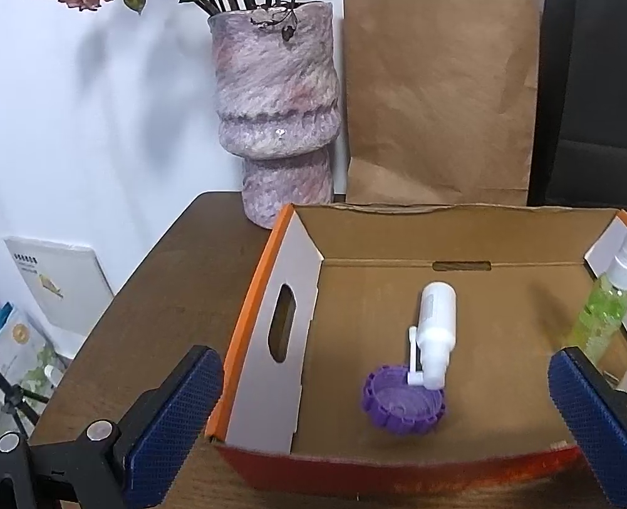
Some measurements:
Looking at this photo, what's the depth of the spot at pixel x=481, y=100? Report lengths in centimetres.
About 32.9 cm.
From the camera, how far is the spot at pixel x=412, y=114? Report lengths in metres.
About 0.362 m.
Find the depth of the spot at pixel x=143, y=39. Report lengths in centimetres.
About 43.5 cm.
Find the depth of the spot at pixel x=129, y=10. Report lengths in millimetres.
About 413 mm.
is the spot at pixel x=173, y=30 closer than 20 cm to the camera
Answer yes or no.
No.
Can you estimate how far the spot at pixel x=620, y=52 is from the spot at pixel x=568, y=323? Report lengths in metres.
About 0.253 m.
